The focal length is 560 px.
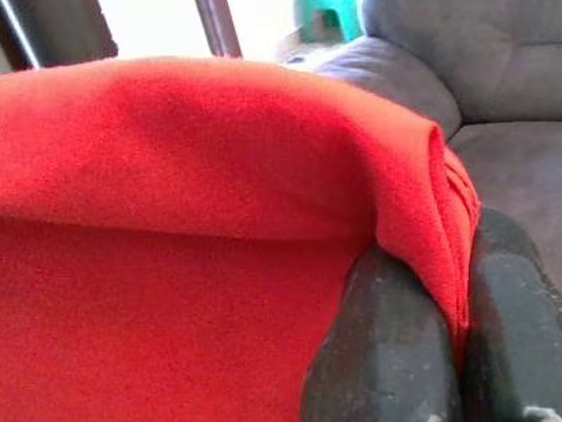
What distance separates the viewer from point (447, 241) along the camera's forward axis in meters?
0.064

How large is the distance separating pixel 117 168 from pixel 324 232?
3.2cm

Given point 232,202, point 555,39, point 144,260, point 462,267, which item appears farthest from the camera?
point 555,39

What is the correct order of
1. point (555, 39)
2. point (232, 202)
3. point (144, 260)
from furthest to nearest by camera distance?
point (555, 39) → point (144, 260) → point (232, 202)

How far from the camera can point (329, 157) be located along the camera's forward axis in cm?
7.1

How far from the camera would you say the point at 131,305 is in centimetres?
11.9

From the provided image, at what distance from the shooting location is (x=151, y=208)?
0.291 feet

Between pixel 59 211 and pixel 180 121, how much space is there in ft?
0.095

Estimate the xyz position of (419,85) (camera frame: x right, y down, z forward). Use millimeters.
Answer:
(221, -199, 880)

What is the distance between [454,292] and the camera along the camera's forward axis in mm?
62

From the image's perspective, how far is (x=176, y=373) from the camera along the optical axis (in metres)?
0.119

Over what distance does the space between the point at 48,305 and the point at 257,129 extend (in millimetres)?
80

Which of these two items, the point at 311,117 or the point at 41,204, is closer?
the point at 311,117

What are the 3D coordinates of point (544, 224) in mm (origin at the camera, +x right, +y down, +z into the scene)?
(295, 15, 596)

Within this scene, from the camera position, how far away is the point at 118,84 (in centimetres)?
8.2

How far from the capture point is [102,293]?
0.120 m

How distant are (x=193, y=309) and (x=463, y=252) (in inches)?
2.45

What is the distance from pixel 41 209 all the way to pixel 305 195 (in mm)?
45

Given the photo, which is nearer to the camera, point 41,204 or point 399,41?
point 41,204

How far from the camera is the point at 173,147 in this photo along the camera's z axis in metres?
0.083

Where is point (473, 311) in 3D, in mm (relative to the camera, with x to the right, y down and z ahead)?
(22, 11, 61)

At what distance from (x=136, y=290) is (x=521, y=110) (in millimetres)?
867

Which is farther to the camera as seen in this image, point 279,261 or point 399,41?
point 399,41
